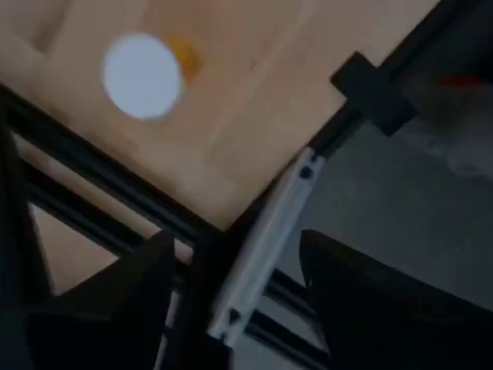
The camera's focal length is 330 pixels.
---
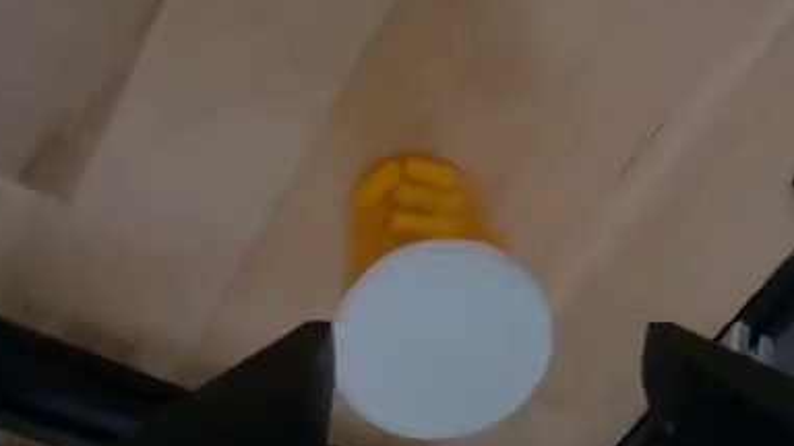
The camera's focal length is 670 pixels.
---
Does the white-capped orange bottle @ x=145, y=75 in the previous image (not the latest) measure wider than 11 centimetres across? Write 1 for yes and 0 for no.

0

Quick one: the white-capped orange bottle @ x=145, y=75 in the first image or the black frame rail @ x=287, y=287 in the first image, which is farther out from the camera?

the black frame rail

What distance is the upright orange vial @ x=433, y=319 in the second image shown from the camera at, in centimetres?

approximately 13 centimetres

